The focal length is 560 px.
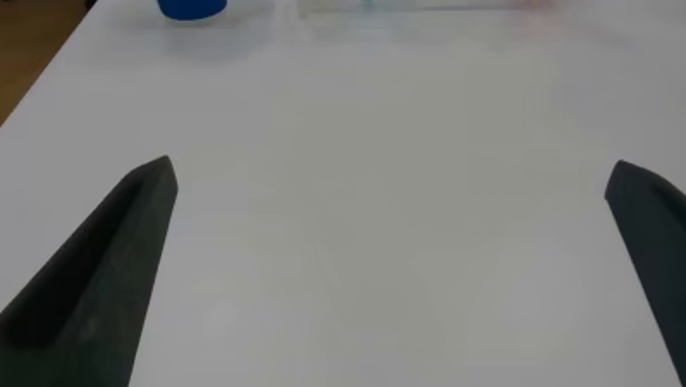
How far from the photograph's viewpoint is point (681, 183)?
1.089 ft

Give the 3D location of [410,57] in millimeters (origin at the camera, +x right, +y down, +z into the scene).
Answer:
(54, -108, 443)

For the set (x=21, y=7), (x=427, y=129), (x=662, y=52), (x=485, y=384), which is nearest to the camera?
(x=485, y=384)

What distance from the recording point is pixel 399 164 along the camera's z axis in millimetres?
347

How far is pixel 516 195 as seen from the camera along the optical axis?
326 mm

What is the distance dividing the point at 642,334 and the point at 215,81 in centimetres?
32.5

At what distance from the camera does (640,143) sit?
358 mm

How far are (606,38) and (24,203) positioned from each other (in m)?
0.450

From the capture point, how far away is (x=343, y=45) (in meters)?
0.459

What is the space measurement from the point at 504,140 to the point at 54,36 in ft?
6.898

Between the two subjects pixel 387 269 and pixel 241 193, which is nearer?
pixel 387 269

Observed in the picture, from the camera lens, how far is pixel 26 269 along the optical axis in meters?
0.293

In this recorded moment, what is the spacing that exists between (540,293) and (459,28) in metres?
0.278

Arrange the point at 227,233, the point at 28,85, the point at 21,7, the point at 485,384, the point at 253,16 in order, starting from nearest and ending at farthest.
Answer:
the point at 485,384, the point at 227,233, the point at 253,16, the point at 28,85, the point at 21,7

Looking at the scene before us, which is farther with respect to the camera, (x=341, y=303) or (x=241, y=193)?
(x=241, y=193)

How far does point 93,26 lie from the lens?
0.492 meters

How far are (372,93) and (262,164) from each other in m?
0.106

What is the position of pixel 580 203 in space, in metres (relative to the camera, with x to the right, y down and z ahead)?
(0.137, 0.006, 0.318)

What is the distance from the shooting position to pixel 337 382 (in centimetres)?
24.2

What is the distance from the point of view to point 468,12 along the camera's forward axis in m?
0.497

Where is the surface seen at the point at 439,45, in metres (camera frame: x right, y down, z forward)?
(0.079, -0.121, 0.456)

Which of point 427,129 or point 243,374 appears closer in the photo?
point 243,374

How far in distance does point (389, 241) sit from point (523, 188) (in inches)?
3.61
